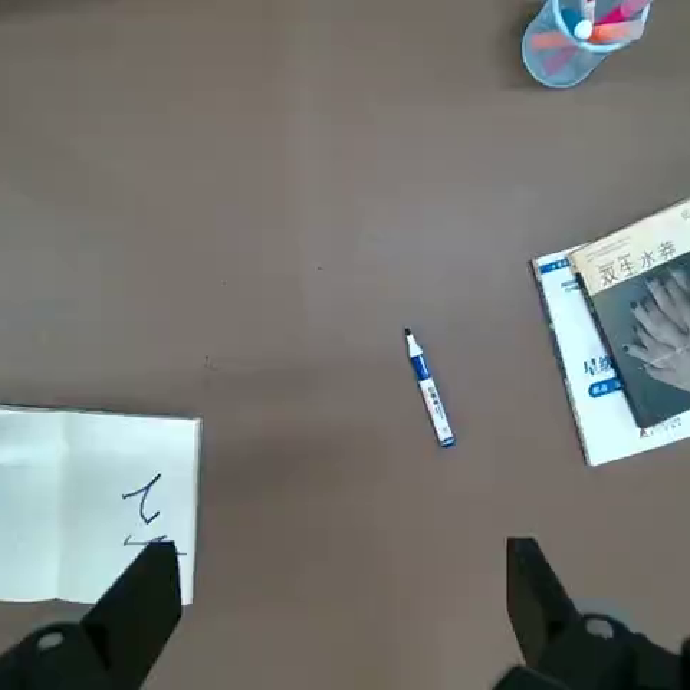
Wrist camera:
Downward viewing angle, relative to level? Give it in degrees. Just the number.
86
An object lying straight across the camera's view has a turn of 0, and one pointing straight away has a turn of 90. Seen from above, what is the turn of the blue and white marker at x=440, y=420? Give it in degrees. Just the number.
71
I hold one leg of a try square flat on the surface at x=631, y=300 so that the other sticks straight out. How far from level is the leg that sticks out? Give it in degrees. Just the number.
86
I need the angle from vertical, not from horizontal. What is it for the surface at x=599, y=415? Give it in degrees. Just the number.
89
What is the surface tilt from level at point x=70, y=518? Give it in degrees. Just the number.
1
